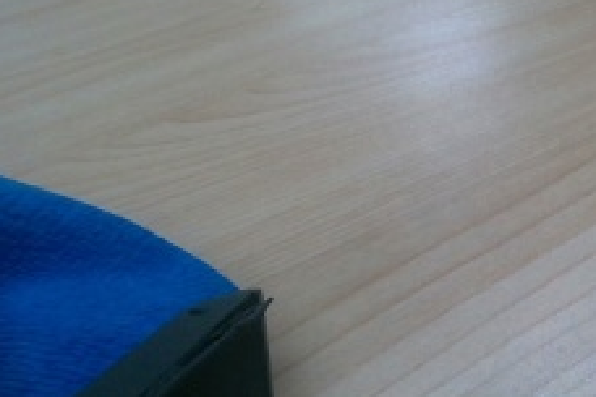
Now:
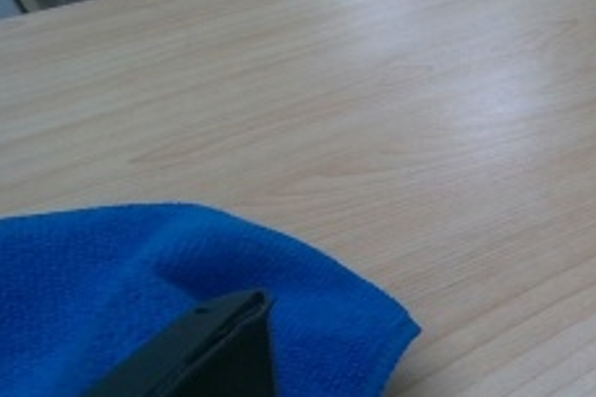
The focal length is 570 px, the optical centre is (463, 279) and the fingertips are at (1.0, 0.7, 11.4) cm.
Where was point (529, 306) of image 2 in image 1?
[418, 276]
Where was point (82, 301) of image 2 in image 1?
out of view
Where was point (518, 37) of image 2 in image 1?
out of view
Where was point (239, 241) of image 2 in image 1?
out of view
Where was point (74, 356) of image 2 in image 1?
out of view
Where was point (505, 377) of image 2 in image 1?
[383, 367]
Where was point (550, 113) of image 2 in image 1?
[458, 41]
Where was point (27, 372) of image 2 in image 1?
out of view
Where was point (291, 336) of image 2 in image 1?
[53, 340]
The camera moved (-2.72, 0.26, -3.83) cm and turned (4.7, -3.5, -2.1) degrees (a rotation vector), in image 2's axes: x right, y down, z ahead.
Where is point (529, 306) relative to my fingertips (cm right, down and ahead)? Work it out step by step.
In image 1: (418, 276)
Lens distortion: small
Corrected for the turn = (418, 276) rotated by (-4.7, 3.5, 2.1) degrees = (452, 322)
Disparity in x = 452 - 529 = -77 px
Pixels from centre = 452 - 463 = -11 px
Depth = (focal length × move right - pixels from centre × move ahead) / disparity = (570 × (-2.72) - (-11) × (-3.83)) / (-77) = (-1550.4 - 42.13) / (-77) = -1592.53 / (-77) = 20.7 cm
Right of the camera = (x - centre x) × depth / focal length = (529 - 463) × 20.7 / 570 = 2.4 cm
Down from the camera = (y - centre y) × depth / focal length = (306 - 279) × 20.7 / 570 = 1.0 cm
From the fingertips = (right, down, depth) - fingertips = (2.4, 1.0, 20.7) - (1.0, 0.7, 11.4) = (1.4, 0.3, 9.3) cm
Between the fingers? no
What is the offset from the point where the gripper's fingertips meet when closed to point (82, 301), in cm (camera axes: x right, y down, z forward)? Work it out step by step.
In image 1: out of view, so can't triangulate
Estimated depth ≈ 14.7 cm
Right of the camera ≈ -10.0 cm
Down from the camera ≈ 0.6 cm
From the fingertips = (right, down, depth) - fingertips = (-10.0, 0.6, 14.7) - (1.0, 0.7, 11.4) = (-11.0, -0.1, 3.3) cm
Between the fingers? no
